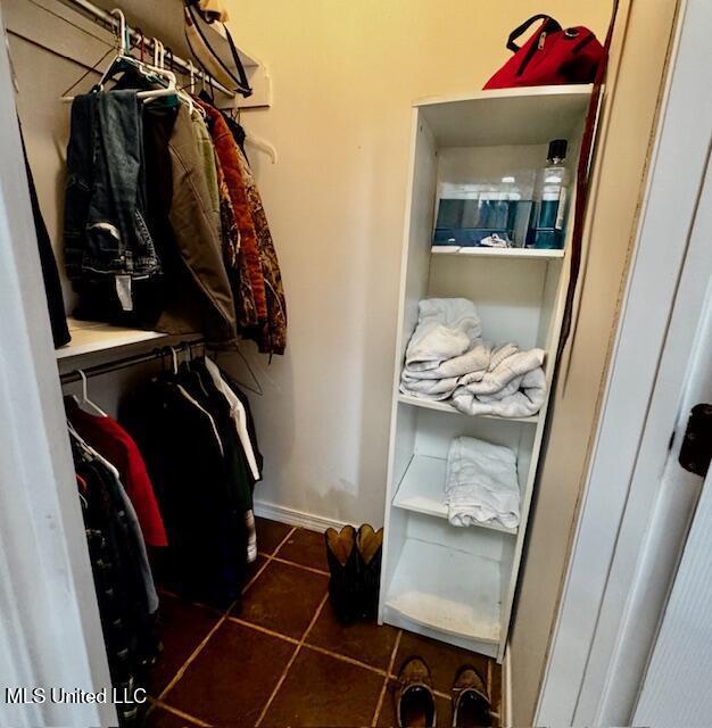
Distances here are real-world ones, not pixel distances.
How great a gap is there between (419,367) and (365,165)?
2.50ft

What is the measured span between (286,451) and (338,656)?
79 cm

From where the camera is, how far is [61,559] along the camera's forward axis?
49 centimetres

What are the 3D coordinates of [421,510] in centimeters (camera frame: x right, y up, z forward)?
(20, -45, 116)

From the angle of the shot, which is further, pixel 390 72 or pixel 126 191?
pixel 390 72

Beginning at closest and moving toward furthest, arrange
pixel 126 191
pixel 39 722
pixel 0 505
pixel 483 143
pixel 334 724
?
pixel 0 505
pixel 39 722
pixel 334 724
pixel 126 191
pixel 483 143

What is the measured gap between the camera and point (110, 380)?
1.25 meters

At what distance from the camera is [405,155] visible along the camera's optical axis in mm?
1275

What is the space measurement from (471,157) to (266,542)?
1700 millimetres

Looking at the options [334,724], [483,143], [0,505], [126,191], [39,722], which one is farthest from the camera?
[483,143]

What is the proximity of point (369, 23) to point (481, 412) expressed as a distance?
1.27 meters

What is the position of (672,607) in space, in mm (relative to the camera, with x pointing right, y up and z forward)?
(456, -352, 542)

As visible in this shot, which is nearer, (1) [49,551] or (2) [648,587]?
(1) [49,551]

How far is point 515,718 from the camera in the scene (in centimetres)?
89

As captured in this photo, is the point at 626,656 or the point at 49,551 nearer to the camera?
the point at 49,551

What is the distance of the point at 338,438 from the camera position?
161 cm

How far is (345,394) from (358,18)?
1.29 m

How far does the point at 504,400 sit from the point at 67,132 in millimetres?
1421

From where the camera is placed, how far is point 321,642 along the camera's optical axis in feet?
3.98

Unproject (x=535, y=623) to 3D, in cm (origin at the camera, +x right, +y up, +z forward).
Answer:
(41, -59, 86)

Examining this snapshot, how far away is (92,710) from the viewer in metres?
0.55

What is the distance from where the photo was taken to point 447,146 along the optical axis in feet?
3.87

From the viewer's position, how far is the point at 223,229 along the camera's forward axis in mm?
1083
